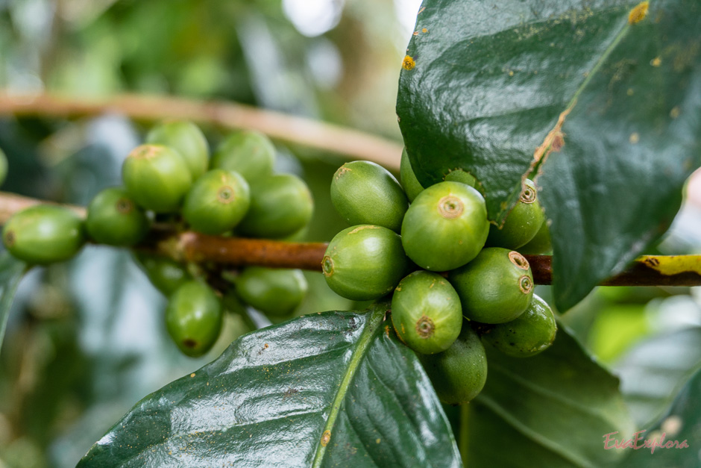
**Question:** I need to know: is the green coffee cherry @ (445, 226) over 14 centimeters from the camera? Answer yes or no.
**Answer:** no

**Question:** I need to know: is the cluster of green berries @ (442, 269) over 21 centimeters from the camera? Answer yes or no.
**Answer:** no

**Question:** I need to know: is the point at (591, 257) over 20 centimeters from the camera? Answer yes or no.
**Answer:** no

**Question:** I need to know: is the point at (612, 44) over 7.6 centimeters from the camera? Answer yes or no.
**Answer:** yes

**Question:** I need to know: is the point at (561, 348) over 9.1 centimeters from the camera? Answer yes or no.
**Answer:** yes

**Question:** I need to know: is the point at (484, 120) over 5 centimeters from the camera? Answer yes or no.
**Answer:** yes

